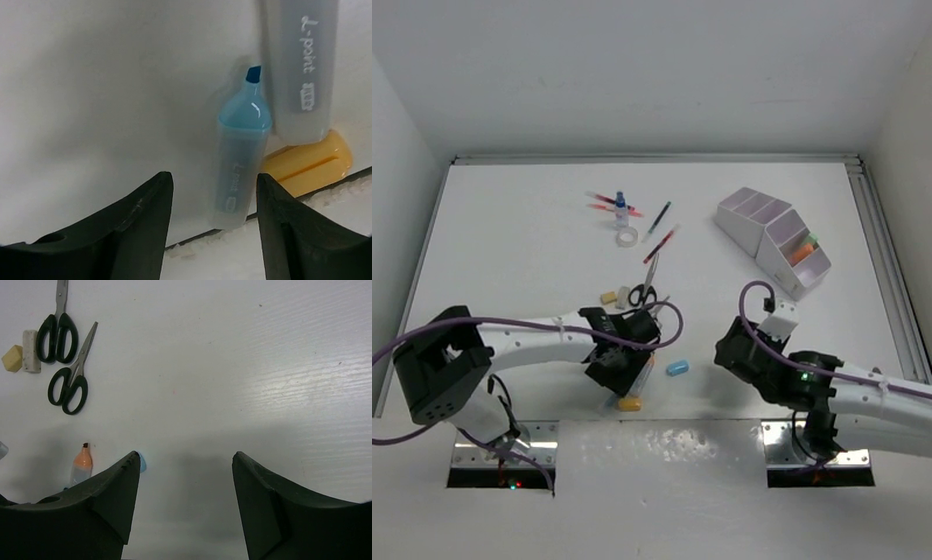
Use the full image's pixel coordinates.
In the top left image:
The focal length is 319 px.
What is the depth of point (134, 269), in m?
0.088
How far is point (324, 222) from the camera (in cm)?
8.6
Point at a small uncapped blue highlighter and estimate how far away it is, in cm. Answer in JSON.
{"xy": [238, 161], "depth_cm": 14.3}
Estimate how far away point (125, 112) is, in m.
0.141
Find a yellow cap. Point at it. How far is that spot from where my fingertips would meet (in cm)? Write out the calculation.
Where the fingertips would meet: pixel (212, 177), depth ≈ 14.9 cm
Yellow cap: pixel (309, 164), depth ≈ 15.1 cm
Forward = object depth - fingertip depth = 15.1 - 14.9 = 0.2 cm
Right of the fingertips ≈ 4.5 cm
Down from the fingertips ≈ -0.6 cm
Distance = √(forward² + right² + down²) = √(0.2² + 4.5² + (-0.6)²) = 4.5 cm
